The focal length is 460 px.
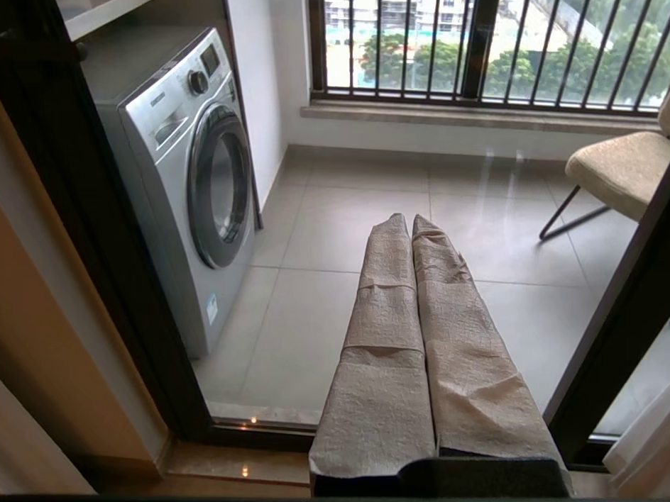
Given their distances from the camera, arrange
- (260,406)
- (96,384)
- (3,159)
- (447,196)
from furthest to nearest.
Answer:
1. (447,196)
2. (260,406)
3. (96,384)
4. (3,159)

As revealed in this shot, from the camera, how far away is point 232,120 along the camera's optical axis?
4.406 feet

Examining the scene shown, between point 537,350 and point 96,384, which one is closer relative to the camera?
point 96,384

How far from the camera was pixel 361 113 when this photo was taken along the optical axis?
2.00 metres

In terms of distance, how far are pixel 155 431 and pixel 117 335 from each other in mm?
321

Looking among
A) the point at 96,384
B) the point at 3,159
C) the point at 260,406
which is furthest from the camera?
the point at 260,406

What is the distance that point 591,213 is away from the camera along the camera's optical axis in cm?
176.4

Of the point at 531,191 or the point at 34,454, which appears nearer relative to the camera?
the point at 34,454

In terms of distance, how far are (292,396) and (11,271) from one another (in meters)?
0.79

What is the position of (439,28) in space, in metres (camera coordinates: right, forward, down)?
(0.422, 1.851, -0.885)

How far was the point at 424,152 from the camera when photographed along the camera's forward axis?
2075 millimetres

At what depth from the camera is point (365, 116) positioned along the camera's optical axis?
79.03 inches

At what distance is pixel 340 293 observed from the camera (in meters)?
1.58

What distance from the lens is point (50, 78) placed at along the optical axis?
63.9 centimetres

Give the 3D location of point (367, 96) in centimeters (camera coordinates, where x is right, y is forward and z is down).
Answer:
(15.1, 207.3, -67.7)

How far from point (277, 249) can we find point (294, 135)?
0.64 metres

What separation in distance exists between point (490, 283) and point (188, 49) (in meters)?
1.15

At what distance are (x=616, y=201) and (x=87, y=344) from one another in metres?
1.46

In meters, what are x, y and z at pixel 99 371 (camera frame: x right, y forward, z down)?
(-0.440, 0.912, 0.230)

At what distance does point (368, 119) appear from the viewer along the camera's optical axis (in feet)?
6.60

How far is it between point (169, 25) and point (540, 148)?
1493mm

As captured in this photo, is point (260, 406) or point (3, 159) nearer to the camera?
point (3, 159)

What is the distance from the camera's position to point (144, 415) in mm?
1093
